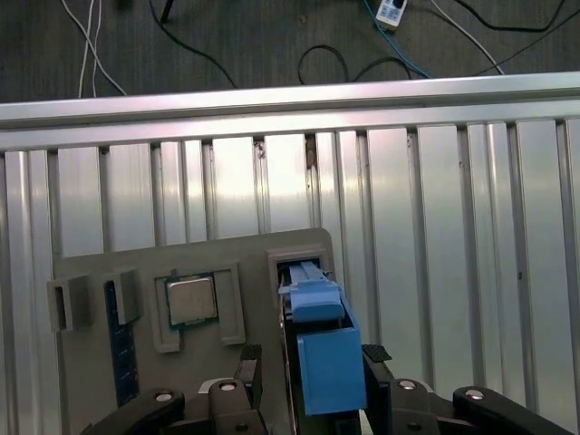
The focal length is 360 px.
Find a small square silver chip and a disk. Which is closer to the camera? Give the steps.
Small square silver chip: at (190, 301), depth: about 25.7 cm
Disk: at (325, 354), depth: about 11.7 cm
Comparison: 11.7 < 25.7
Closer: disk
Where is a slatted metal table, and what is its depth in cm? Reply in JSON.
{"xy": [435, 235], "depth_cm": 28.1}
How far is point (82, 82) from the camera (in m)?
1.121
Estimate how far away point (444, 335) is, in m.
0.279
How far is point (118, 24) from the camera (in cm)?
112.4
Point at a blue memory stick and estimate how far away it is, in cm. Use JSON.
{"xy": [116, 354], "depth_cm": 24.2}
